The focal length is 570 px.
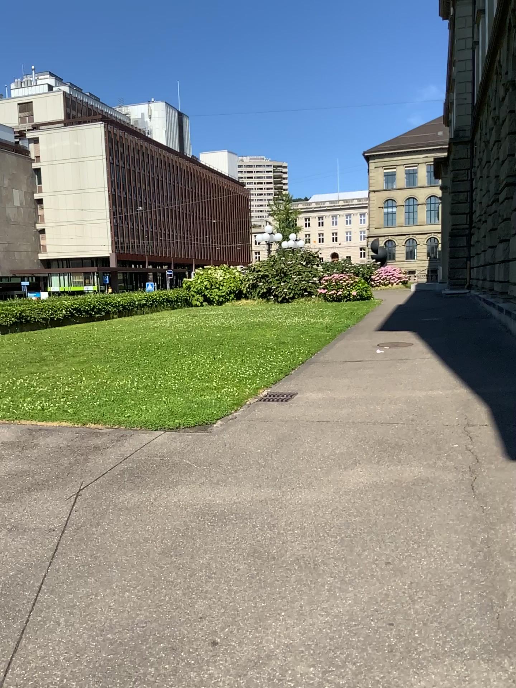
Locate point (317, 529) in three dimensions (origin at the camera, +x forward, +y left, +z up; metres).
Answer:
(3.26, -0.34, -1.10)

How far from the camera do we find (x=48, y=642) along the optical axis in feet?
7.65

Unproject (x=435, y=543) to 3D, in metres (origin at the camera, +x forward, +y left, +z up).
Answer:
(3.02, -0.94, -1.09)

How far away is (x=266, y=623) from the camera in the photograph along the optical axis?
7.77 feet

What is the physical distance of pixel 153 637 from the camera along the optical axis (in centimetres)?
232

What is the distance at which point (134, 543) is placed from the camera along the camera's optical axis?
125 inches

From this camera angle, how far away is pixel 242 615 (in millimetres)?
2439

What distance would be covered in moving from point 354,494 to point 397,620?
141 cm

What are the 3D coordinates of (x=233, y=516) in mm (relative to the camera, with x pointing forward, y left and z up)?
(3471, 140, -1091)

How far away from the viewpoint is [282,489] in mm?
3920

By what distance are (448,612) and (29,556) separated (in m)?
2.15

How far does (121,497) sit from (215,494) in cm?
64

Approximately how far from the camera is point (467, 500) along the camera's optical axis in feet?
11.6

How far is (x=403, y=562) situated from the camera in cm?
285

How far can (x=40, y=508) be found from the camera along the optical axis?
363 cm
